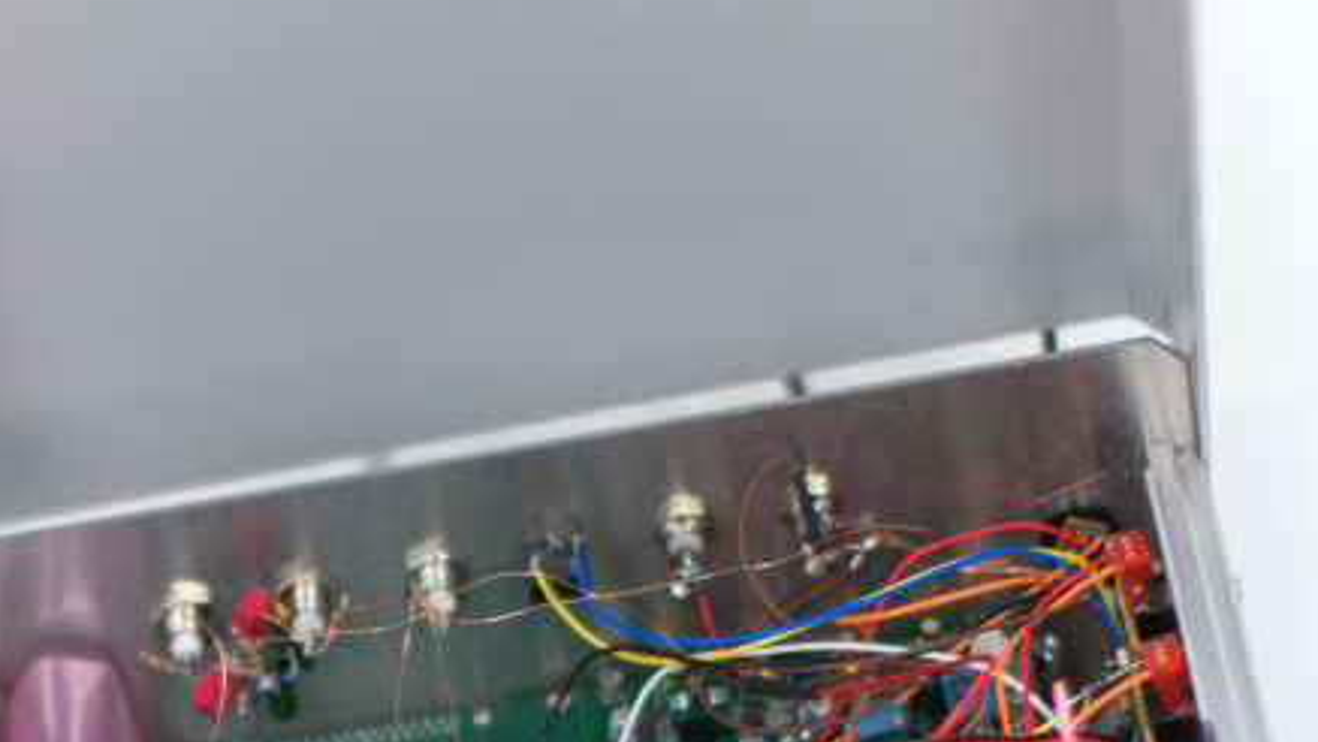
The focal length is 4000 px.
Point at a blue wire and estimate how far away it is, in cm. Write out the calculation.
Location: (794, 625)
Opposite edges: (604, 625), (1066, 565)
Apparent size = √((1066 − 604)² + (625 − 565)²) = 466 px
Real size ≈ 10.0 cm
Depth = focal length × real size ÷ apparent size = 4000 × 10.0 ÷ 466 = 85.8 cm
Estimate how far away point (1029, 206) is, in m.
0.83
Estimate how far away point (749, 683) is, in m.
0.85
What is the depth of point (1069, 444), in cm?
84.2
